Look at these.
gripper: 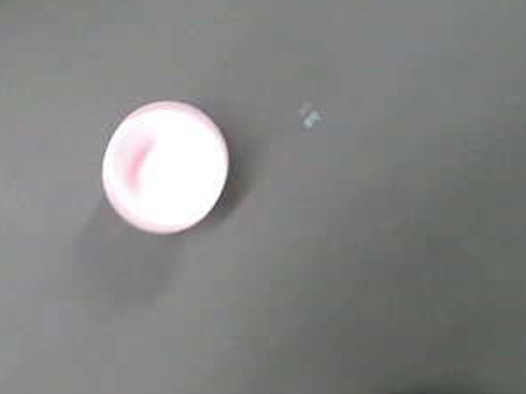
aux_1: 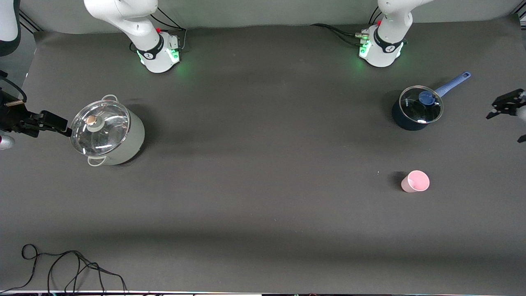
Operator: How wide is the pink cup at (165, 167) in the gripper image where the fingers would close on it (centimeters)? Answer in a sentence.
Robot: To fit around the pink cup at (165, 167) in the gripper image, the fingers should spread 7.8cm.
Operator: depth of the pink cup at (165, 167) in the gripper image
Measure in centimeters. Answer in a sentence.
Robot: The distance between the lens and the pink cup at (165, 167) in the gripper image is 47.1cm.
